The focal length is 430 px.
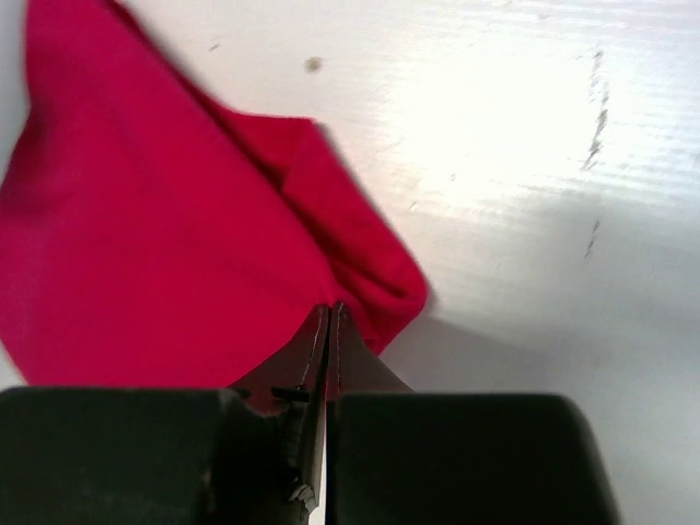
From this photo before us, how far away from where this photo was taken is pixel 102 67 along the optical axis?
0.658 ft

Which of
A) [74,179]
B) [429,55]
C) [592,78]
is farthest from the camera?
[74,179]

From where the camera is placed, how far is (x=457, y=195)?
0.16 meters

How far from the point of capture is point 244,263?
0.18 m

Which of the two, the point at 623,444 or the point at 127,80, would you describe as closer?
the point at 623,444

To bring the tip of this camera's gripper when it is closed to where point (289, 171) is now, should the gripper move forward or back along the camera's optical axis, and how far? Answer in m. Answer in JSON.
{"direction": "forward", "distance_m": 0.031}

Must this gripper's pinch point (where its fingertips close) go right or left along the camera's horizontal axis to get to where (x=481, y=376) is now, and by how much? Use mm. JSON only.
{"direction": "right", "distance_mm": 56}

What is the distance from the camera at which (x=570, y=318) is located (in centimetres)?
14.7

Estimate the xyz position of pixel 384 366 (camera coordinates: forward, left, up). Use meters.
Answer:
(0.092, -0.007, -0.021)

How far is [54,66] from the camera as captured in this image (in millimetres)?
209

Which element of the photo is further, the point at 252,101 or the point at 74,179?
the point at 74,179

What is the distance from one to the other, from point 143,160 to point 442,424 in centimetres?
20.4

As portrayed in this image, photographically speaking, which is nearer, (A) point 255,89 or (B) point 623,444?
(B) point 623,444

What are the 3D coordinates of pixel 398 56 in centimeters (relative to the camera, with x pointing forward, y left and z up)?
(16.2, -1.8, 8.1)

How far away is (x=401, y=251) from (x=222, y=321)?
0.09m

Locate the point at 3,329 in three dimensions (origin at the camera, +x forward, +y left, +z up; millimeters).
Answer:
(252, 206, -36)

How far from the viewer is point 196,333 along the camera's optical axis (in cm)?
20.6

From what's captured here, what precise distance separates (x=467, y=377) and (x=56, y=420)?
153mm

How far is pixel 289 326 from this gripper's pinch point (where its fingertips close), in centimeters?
4.2

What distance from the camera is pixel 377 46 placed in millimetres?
165

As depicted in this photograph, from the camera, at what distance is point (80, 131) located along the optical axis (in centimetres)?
21.3

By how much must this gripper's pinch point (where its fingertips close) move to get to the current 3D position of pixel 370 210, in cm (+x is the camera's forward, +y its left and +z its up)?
(2.1, -1.4, 4.0)

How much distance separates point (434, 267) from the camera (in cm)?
16.6

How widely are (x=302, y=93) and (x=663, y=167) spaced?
0.443ft

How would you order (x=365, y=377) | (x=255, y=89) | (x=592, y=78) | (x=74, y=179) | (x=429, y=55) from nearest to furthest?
(x=365, y=377), (x=592, y=78), (x=429, y=55), (x=255, y=89), (x=74, y=179)

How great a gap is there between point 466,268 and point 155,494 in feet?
0.47

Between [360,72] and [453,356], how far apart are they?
0.12m
